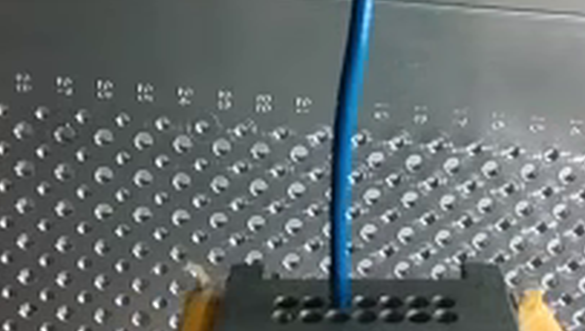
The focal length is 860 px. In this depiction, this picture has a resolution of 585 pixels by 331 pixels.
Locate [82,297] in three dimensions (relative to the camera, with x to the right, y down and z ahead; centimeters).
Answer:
(-11.4, 7.2, 47.8)

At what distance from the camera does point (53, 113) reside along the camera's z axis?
0.45 metres

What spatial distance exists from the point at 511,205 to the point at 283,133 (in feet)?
0.41

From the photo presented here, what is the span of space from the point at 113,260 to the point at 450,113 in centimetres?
19.5

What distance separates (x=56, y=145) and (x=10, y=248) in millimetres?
64

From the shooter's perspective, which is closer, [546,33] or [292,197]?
[546,33]

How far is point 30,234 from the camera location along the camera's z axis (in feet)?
1.53

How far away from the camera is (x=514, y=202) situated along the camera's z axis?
448 millimetres

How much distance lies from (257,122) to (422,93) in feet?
0.28

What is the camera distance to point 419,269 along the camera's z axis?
1.514 ft

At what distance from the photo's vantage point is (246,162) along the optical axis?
17.77 inches

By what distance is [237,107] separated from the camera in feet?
1.46

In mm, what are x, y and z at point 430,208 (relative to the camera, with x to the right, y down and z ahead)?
(73, 23, 451)

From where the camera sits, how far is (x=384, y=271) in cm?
46.3

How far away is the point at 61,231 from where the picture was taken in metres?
0.47

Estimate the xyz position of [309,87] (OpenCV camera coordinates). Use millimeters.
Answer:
(9, -39, 439)

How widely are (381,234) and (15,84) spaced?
20.1 cm

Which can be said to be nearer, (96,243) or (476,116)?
(476,116)

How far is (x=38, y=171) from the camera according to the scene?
45.8cm

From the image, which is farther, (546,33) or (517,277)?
(517,277)
